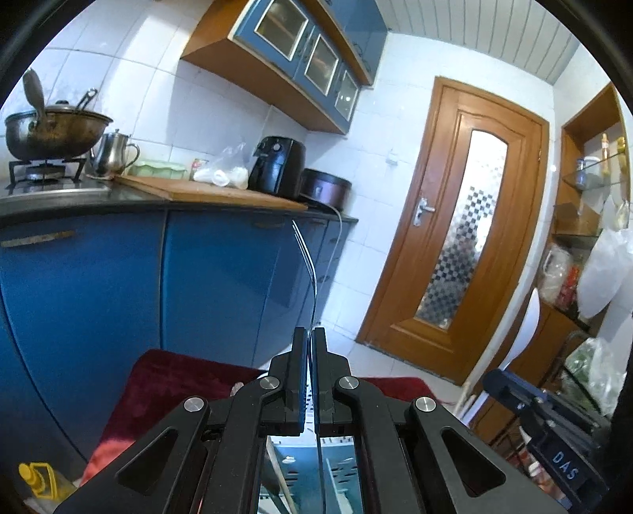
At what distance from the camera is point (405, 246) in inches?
55.52

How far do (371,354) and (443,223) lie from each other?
3.134 ft

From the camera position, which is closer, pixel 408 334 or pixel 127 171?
pixel 127 171

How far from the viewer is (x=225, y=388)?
0.33 metres

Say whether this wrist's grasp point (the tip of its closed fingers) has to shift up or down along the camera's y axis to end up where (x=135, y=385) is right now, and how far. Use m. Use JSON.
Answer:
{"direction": "down", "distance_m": 0.134}

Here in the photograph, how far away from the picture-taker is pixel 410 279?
4.696ft

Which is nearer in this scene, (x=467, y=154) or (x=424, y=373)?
(x=467, y=154)

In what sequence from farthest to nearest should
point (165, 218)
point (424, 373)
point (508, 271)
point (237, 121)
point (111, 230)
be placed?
point (424, 373) > point (508, 271) > point (237, 121) > point (165, 218) > point (111, 230)

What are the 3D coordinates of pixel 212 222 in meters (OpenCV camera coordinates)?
(-0.240, -0.118, 0.552)

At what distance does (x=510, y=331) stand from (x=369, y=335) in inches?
37.36

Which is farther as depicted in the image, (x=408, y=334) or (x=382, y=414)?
(x=408, y=334)

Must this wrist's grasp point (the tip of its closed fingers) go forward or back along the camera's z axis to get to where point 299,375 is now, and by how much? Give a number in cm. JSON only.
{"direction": "back", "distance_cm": 4.7}

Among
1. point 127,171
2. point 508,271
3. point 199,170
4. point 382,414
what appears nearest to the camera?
point 382,414

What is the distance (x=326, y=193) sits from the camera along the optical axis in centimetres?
129.6

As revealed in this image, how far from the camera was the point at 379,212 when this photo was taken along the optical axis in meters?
1.45

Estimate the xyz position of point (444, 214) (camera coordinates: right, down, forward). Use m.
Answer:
(0.794, -0.341, 1.280)

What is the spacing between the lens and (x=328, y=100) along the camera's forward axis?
1068 millimetres

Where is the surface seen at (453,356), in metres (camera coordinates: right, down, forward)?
(0.945, 0.565, 1.365)

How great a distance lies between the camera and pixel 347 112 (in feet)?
4.26

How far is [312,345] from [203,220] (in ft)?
1.68

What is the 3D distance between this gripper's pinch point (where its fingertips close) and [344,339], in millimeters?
1582

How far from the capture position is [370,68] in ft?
3.75

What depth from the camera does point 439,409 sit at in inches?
2.36

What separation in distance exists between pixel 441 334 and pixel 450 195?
878mm

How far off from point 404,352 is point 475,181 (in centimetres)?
119.7

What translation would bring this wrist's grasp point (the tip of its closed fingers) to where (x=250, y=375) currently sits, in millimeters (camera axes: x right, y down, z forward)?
(-103, 141, 245)

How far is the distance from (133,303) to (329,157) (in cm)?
147.2
